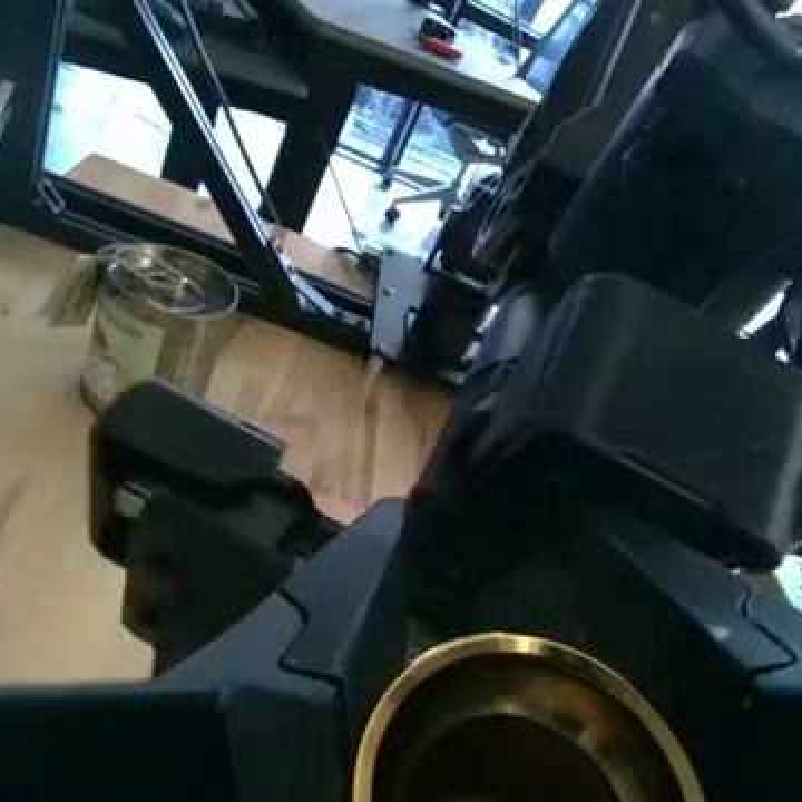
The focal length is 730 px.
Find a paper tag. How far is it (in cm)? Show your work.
Pixel: (70, 304)
Edge pixels: (56, 326), (95, 261)
Size in the image = √((95 − 56)² + (326 − 261)²) = 76 px
Actual size ≈ 4.6 cm
Depth = focal length × actual size / size in the image = 730 × 4.6 / 76 = 44.2 cm
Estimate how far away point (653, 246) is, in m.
0.16
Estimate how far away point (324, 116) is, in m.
1.00
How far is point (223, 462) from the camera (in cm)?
13.7
